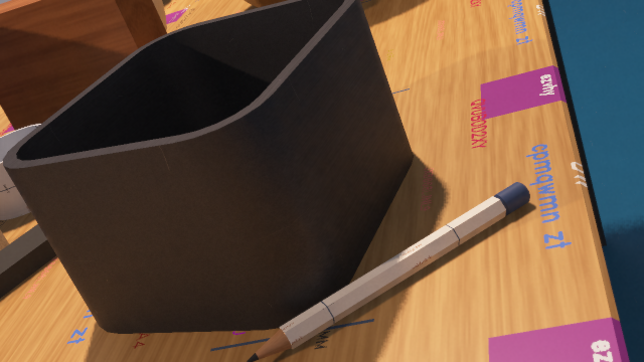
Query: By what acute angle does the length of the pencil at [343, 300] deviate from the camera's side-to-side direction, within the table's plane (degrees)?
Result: 27
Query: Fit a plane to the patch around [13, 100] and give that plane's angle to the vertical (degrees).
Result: 0
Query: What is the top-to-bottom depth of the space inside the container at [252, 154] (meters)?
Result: 0.072
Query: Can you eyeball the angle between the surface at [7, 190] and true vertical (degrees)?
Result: 1
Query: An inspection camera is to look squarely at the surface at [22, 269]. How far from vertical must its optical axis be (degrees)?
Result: 90
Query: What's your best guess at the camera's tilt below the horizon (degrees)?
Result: 25
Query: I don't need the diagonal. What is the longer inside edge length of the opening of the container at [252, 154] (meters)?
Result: 0.121
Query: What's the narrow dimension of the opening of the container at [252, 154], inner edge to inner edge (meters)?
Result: 0.107
